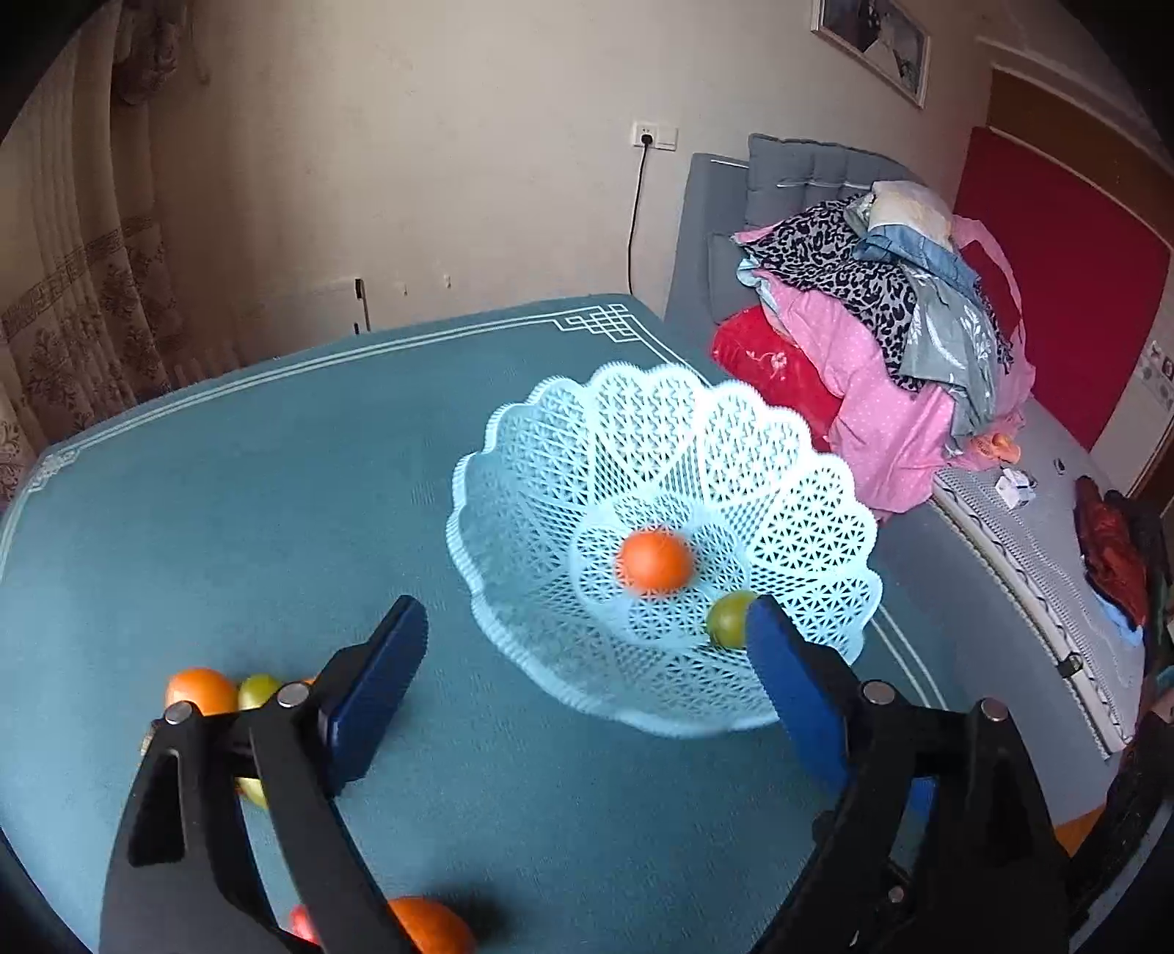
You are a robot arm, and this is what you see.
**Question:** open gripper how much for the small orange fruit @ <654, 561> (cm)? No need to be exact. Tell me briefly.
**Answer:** The span of the small orange fruit @ <654, 561> from edge to edge is 4 cm.

